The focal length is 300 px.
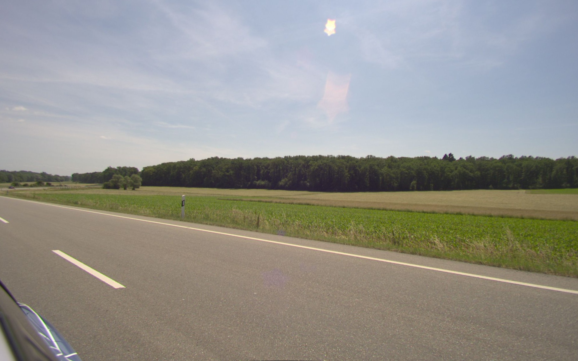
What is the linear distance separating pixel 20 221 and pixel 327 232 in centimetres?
1448

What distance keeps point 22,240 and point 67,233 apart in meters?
1.23

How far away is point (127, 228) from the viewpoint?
34.4ft

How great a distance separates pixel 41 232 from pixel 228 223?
6356 millimetres

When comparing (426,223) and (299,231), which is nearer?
(299,231)

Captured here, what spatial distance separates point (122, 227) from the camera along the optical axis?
10649 millimetres

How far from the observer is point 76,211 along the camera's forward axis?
58.5ft

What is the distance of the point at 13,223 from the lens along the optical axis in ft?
39.9

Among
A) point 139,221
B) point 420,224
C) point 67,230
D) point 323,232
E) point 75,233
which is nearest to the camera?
point 75,233

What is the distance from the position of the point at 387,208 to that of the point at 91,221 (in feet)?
185

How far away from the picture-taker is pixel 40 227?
35.9 ft

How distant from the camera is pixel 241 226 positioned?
484 inches

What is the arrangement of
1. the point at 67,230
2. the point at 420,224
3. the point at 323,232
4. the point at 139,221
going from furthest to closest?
the point at 420,224 > the point at 323,232 > the point at 139,221 > the point at 67,230

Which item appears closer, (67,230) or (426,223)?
(67,230)

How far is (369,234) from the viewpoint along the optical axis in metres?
17.6

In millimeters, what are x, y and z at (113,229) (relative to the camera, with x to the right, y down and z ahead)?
(-5869, 1658, 10299)

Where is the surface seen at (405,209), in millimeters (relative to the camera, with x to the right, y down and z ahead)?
(23312, 5662, 57712)

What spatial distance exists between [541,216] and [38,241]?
5799cm

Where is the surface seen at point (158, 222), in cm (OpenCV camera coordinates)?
(-513, 170, 1225)

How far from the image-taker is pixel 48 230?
10.2m

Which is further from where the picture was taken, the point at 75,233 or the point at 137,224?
the point at 137,224

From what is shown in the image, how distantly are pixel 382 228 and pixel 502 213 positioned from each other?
41.0 meters

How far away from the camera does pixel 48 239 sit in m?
8.30
